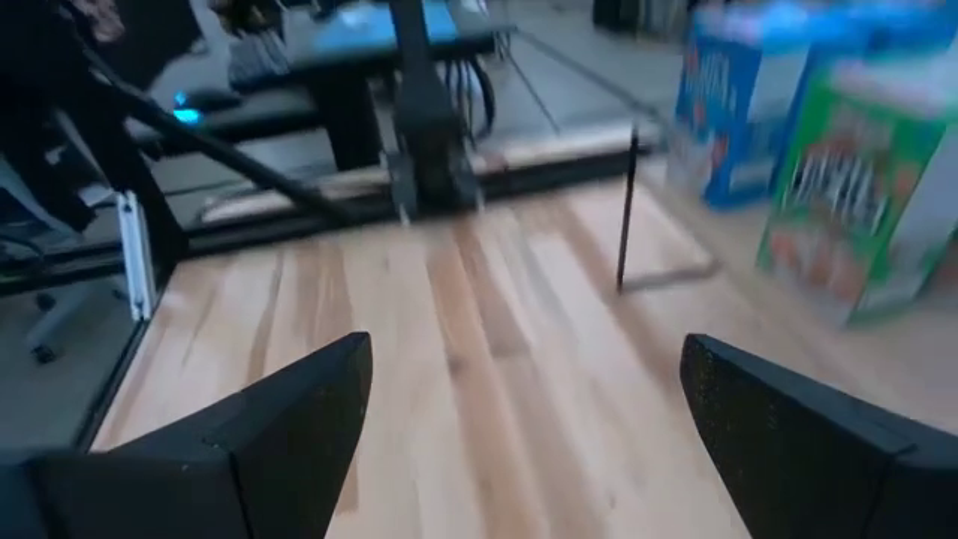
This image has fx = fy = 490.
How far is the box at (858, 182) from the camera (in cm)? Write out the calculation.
Real size ≈ 13.1 cm
Edge pixels: (858, 65), (858, 319)
Size in pixels = 319 - 65 = 254 px
Depth = focal length * real size / size in pixels = 490 * 13.1 / 254 = 25.3 cm
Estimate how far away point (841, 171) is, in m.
0.242
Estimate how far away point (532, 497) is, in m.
0.362
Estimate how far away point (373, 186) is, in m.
0.756
